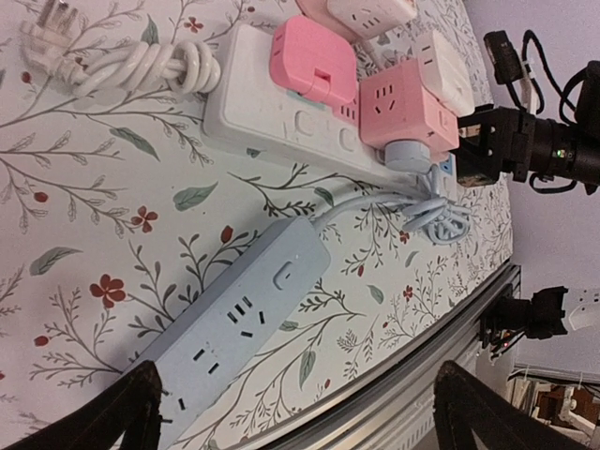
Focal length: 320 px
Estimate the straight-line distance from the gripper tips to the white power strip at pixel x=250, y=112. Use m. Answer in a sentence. From the end effector fingertips to the white power strip at pixel x=250, y=112 it is 0.150 m.
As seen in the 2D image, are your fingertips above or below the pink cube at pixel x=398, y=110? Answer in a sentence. In the 2D image, the fingertips are below the pink cube at pixel x=398, y=110.
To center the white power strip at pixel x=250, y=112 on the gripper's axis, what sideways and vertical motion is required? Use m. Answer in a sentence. The alignment correction needed for the white power strip at pixel x=250, y=112 in gripper coordinates is 0.029 m left and 0.069 m up.
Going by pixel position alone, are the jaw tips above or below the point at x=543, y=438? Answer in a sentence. The jaw tips appear above the point at x=543, y=438 in the image.
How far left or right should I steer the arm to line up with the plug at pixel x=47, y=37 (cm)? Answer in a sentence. The lateral offset of the plug at pixel x=47, y=37 from the gripper fingertips is 14.9 cm left.
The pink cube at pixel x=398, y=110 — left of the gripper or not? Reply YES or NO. NO
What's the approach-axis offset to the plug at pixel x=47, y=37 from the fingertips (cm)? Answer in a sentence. The forward distance from the fingertips along the gripper's pointing direction to the plug at pixel x=47, y=37 is 9.9 cm.
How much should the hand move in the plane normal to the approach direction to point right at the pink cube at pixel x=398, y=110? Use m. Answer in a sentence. To center the pink cube at pixel x=398, y=110 on the tool axis, the gripper moves 0.073 m right and 0.069 m up.
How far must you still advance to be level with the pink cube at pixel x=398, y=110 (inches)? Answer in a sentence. Only counting the approach direction, the pink cube at pixel x=398, y=110 is forward of the fingertip plane by 6.6 in.
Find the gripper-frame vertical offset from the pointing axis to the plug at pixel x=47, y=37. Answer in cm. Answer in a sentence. For the arm to point straight at the plug at pixel x=47, y=37, its up/down shift in the gripper's own frame is 13.2 cm up.
